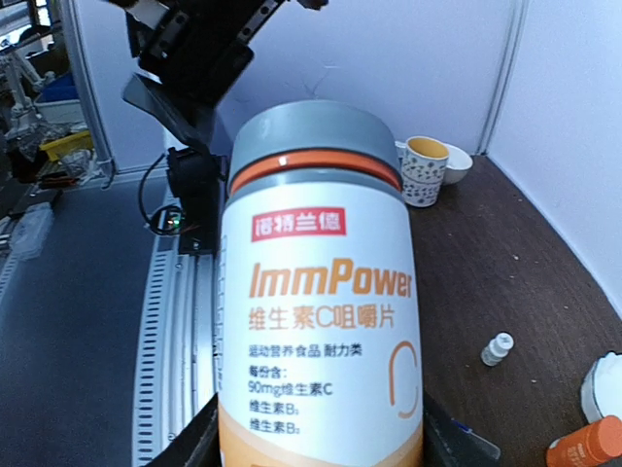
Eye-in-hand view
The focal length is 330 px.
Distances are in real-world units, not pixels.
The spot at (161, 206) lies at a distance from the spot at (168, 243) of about eleven centimetres.
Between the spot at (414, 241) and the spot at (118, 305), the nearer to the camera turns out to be the spot at (118, 305).
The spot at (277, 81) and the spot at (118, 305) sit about fifty-four centimetres from each other.
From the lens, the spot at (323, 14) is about fifty-seven centimetres away.
